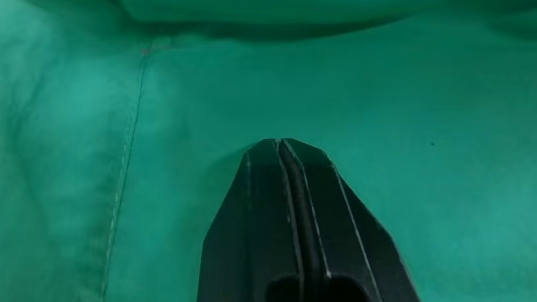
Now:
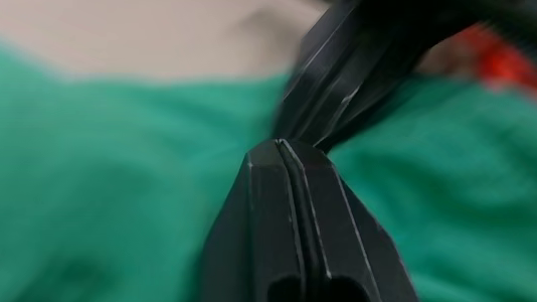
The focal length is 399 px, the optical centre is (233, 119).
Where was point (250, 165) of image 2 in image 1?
on the gripper
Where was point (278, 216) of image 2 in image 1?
on the gripper
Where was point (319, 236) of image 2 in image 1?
on the gripper
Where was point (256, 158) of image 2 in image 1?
on the gripper
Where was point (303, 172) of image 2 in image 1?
on the gripper
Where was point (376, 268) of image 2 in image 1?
on the gripper
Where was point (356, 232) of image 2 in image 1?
on the gripper
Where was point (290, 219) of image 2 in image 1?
on the gripper
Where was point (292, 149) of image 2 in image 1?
on the gripper
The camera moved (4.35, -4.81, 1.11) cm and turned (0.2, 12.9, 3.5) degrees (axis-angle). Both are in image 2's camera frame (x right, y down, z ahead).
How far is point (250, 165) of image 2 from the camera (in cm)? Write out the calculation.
Match in image 1: it moves with the camera, so can't triangulate
Depth by eye ≈ 7.4 cm
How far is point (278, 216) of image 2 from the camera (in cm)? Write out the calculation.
Match in image 1: it moves with the camera, so can't triangulate
Depth by eye ≈ 6.4 cm
